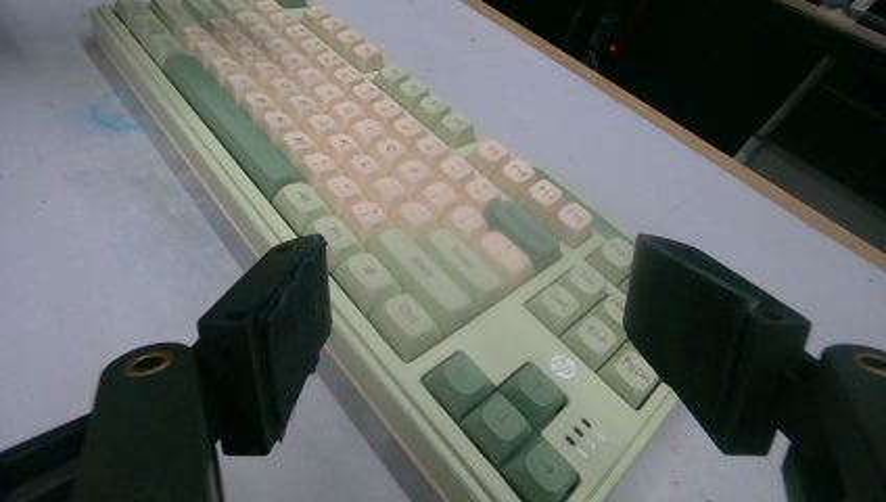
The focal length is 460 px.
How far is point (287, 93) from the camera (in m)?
0.243
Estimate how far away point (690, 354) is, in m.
0.081
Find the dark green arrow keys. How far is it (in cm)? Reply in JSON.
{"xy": [500, 413], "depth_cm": 14.6}
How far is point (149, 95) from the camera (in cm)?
23.5
